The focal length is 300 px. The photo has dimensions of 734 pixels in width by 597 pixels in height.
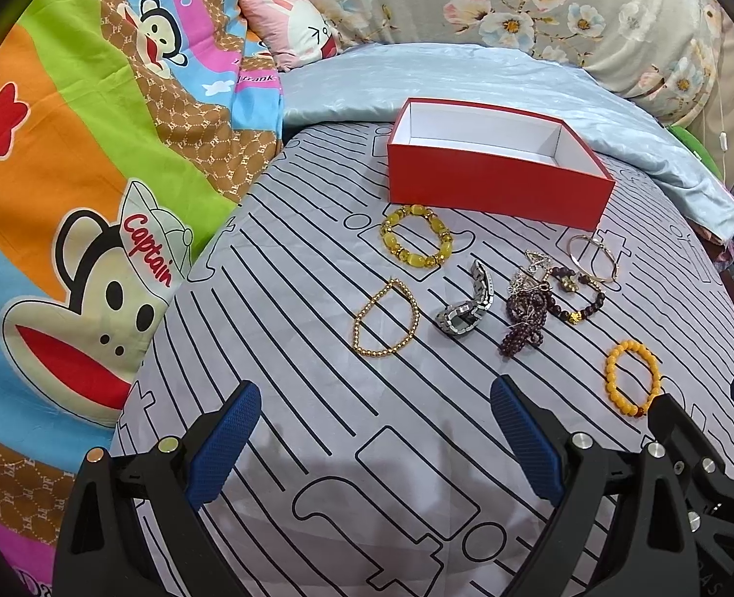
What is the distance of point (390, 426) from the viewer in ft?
0.546

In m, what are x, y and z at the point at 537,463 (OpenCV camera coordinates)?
(0.050, 0.050, 0.069)

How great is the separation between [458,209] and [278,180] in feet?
0.715

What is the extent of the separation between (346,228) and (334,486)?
21.2 cm

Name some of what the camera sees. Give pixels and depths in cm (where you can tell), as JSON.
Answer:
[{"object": "gold bead chain", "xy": [385, 324]}, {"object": "empty red box", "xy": [490, 192], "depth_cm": 25.2}, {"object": "yellow stone bracelet", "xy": [417, 238]}, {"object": "silver watch band", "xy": [466, 309]}, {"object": "bright cartoon monkey blanket", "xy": [80, 197]}]

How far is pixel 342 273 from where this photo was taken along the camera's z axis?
9.45 inches

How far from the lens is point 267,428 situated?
0.556 ft

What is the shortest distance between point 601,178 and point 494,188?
111 millimetres

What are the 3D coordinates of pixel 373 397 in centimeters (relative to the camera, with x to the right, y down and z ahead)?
(0.4, 6.1, 17.9)

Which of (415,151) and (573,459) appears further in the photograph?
(415,151)

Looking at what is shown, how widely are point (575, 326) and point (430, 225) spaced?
0.515ft

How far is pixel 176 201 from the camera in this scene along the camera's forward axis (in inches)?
10.37

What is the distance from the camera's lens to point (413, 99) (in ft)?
1.138

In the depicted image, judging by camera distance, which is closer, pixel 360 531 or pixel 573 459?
pixel 573 459

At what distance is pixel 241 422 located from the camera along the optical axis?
0.317 feet

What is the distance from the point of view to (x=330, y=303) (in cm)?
22.4

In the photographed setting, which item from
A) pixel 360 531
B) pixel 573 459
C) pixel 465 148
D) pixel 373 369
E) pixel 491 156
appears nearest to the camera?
pixel 573 459

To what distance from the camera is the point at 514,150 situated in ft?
1.178
